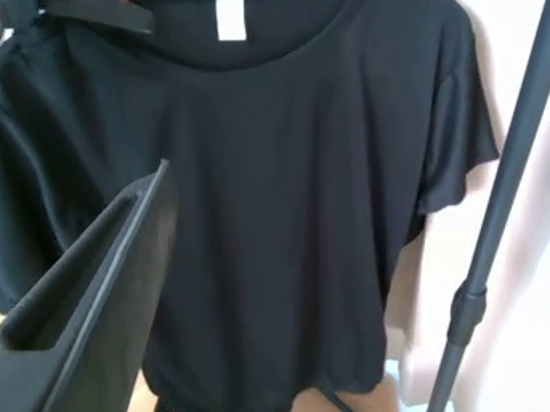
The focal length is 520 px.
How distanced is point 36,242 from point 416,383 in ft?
3.12

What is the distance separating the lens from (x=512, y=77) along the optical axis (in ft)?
1.87

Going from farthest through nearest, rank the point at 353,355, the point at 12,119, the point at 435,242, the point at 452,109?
the point at 435,242 > the point at 353,355 > the point at 452,109 > the point at 12,119

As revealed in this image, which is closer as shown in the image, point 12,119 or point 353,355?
point 12,119

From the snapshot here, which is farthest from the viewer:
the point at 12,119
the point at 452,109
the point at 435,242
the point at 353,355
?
the point at 435,242

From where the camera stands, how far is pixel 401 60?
47.4cm

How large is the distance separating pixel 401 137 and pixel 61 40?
30.9 cm

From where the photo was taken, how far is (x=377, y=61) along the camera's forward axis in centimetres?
47.4

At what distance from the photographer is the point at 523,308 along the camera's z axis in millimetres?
730

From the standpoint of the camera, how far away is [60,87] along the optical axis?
1.323 feet

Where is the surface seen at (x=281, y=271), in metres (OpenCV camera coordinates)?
(0.008, 0.071, 0.556)

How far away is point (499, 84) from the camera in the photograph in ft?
1.92

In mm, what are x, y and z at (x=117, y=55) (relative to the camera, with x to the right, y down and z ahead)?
(-121, -117, 416)

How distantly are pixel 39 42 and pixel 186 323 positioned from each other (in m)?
0.29

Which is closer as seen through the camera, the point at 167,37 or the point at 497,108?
the point at 167,37

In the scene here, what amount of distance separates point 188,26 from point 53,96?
116 mm

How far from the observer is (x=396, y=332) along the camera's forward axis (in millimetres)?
1133

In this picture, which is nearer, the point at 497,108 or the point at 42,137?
the point at 42,137

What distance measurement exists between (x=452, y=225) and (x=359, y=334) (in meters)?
0.26

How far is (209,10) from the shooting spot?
422 millimetres

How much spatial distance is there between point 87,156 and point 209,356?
0.842ft

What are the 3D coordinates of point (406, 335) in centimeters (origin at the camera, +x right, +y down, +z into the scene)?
(28.8, 28.4, 110.0)

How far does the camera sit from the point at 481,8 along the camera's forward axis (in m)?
0.53
